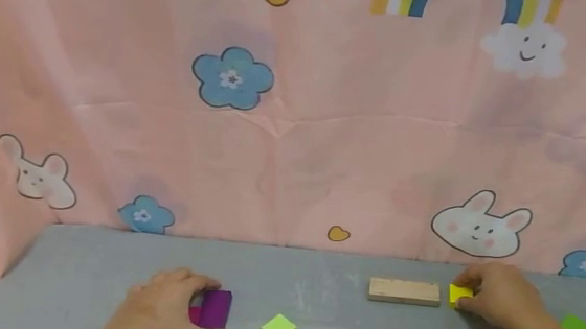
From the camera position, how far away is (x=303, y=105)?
0.58 meters

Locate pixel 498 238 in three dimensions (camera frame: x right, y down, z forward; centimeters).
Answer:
(27.2, 10.8, 63.4)

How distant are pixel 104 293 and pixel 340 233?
1.000 ft

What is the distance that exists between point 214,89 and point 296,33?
11.9cm

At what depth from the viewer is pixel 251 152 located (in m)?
0.63

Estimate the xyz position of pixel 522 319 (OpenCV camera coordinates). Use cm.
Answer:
(23.6, 17.7, 48.5)

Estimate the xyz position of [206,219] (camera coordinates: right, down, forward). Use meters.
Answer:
(-0.115, 0.084, 0.713)

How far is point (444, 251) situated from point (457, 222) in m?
0.06

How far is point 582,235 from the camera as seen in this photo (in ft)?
1.96

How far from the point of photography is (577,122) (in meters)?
0.52

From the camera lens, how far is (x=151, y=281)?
610mm

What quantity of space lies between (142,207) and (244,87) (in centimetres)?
26.2

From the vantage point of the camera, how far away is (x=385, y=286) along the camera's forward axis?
2.067ft

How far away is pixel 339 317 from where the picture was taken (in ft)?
2.00

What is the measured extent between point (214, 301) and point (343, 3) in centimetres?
41.1

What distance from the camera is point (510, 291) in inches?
20.20

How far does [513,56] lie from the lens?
0.48 meters
